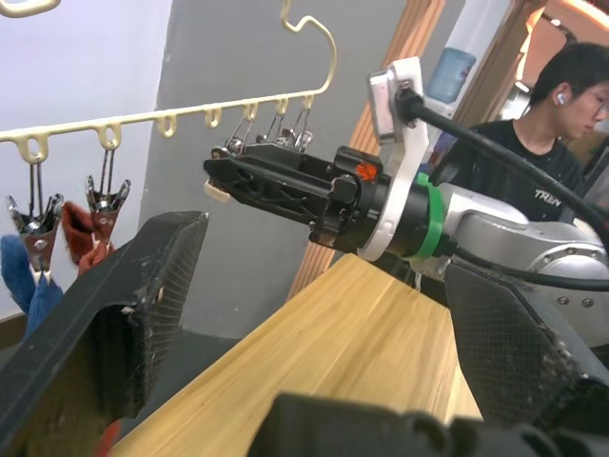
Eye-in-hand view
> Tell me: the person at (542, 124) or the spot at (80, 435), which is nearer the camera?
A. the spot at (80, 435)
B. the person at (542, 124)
A
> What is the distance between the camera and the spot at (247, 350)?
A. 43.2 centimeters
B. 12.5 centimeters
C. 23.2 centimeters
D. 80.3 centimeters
A
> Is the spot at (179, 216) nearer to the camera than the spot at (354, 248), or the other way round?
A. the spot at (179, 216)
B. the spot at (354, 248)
A
